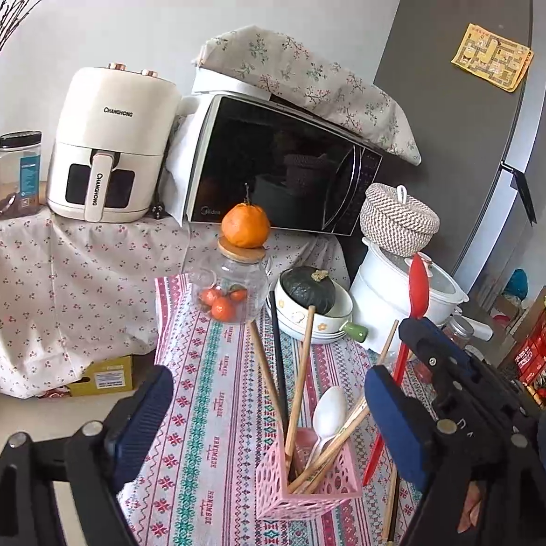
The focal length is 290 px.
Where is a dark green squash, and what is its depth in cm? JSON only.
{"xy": [307, 285], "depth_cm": 48.1}
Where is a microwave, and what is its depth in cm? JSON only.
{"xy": [234, 146], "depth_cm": 45.2}
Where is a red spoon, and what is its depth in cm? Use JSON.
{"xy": [419, 276], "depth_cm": 17.8}
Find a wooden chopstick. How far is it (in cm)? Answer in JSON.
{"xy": [294, 416], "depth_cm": 21.5}
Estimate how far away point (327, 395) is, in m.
0.25
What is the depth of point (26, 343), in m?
0.42
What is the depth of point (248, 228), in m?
0.43
